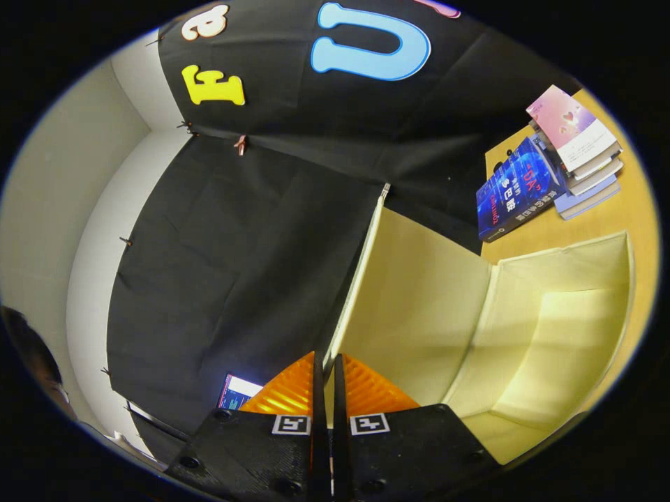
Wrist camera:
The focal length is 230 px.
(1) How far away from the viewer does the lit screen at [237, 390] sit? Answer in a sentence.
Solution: From where the picture was taken, the lit screen at [237, 390] is about 589mm away.
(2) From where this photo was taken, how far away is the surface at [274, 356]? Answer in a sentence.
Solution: Looking through the camera, the surface at [274, 356] is about 722mm away.
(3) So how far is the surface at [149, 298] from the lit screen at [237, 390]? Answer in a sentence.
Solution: The straight-line distance between the surface at [149, 298] and the lit screen at [237, 390] is 587mm.
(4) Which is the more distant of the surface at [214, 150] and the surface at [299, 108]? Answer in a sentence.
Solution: Of the surface at [214, 150] and the surface at [299, 108], the more remote from the camera is the surface at [214, 150].
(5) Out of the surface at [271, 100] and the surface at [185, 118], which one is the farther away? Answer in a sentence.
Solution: Out of the surface at [271, 100] and the surface at [185, 118], the one further from the camera is the surface at [185, 118].
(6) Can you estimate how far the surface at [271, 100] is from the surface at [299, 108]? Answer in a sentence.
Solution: The 3D distance between the surface at [299, 108] and the surface at [271, 100] comes to 131mm.
